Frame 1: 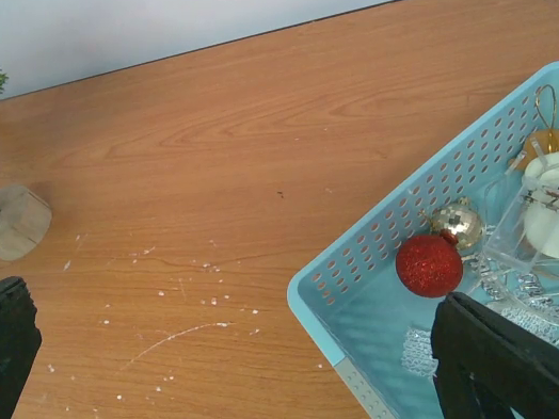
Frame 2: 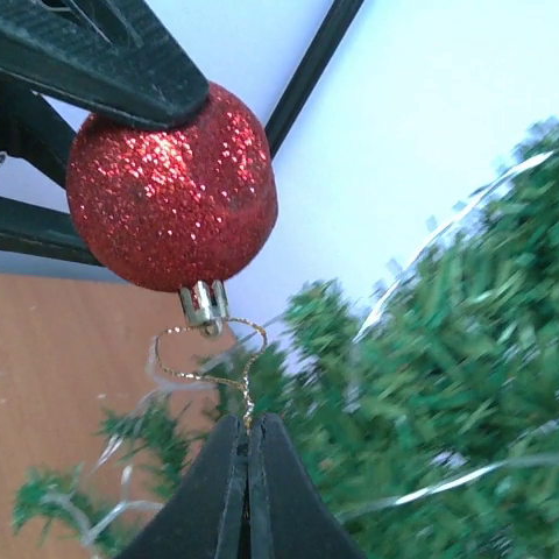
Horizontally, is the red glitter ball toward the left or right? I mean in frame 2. Left.
